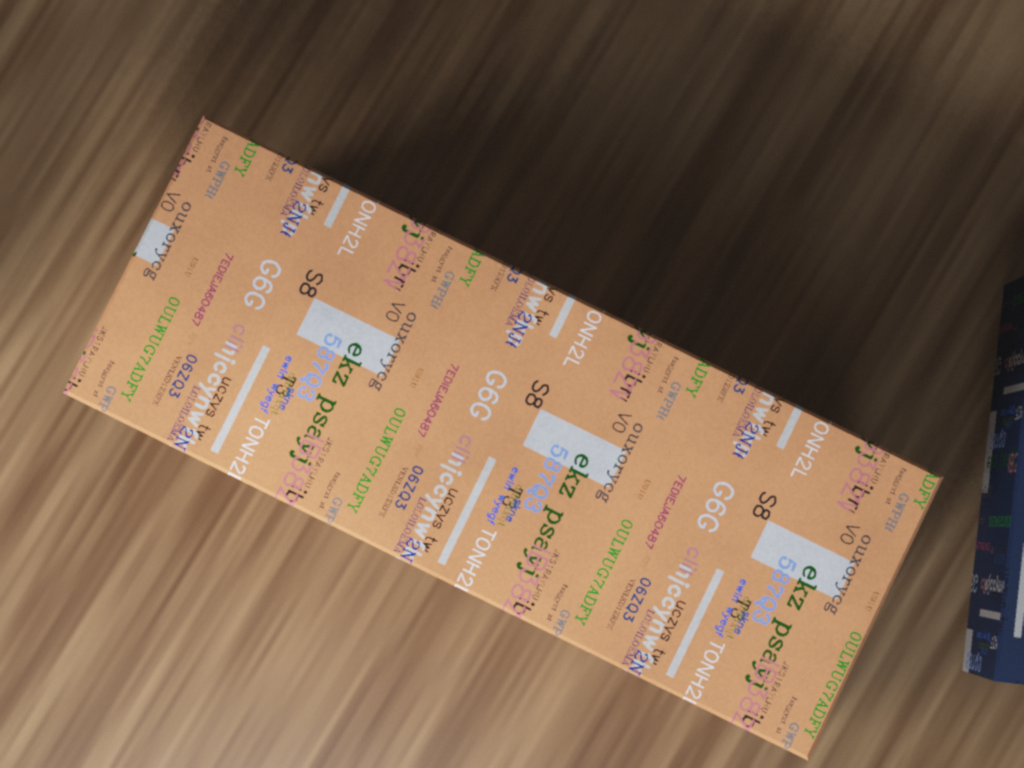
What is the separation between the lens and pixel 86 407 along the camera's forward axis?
0.525 metres

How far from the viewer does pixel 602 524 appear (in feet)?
1.396

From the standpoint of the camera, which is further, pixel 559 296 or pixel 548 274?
pixel 548 274

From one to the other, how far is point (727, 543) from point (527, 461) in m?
0.045

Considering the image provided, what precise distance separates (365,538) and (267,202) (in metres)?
0.074

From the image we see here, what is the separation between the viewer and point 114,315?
42.8 centimetres

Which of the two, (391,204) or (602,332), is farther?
(391,204)

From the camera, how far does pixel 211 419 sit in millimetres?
427

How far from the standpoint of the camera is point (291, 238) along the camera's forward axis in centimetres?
42.9

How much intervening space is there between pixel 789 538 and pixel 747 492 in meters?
0.013

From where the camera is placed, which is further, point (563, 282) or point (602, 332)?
point (563, 282)

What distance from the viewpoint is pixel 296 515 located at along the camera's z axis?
0.523 m

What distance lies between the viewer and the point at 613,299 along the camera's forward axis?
0.527 meters

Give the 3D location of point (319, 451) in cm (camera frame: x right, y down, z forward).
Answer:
(-4.1, 1.4, 42.6)

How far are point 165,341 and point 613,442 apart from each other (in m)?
0.097

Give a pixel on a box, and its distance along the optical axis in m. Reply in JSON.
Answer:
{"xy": [505, 436], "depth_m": 0.427}

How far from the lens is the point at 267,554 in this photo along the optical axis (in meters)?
0.522

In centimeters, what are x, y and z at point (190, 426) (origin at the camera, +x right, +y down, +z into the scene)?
(-6.8, 0.9, 42.7)
